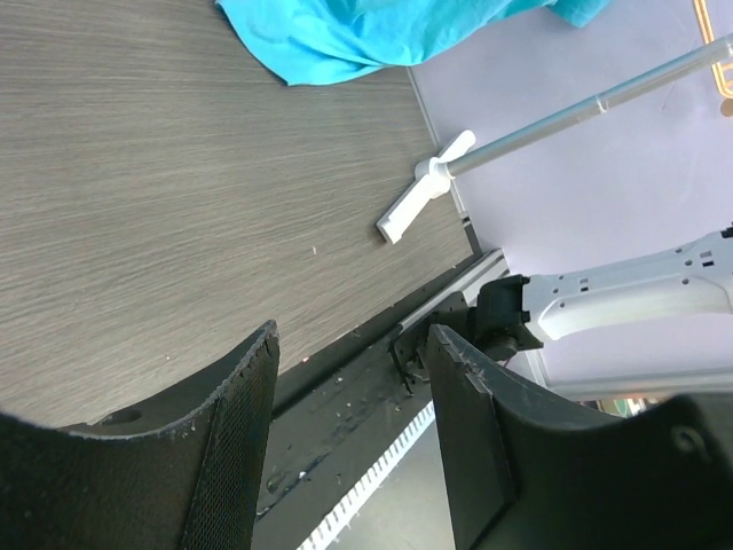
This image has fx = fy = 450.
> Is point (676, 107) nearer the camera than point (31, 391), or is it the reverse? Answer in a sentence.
Of point (676, 107) and point (31, 391), nearest the camera position is point (31, 391).
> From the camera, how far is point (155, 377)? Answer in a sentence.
The photo places point (155, 377) at a depth of 329 millimeters.
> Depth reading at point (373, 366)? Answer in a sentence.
The camera sees point (373, 366) at a depth of 508 millimeters.
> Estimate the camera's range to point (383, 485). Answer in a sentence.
From where the picture was taken, point (383, 485) is about 476 millimeters away.
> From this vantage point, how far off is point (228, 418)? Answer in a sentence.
From the lens, point (228, 418) is about 92 millimeters away.
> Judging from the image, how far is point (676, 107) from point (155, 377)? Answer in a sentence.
In the real scene, point (676, 107) and point (155, 377) are separated by 745 millimeters, point to point.
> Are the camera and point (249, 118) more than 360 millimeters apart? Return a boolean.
True
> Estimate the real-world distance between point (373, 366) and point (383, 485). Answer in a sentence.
The segment joining point (373, 366) and point (383, 485) has a length of 126 millimeters.
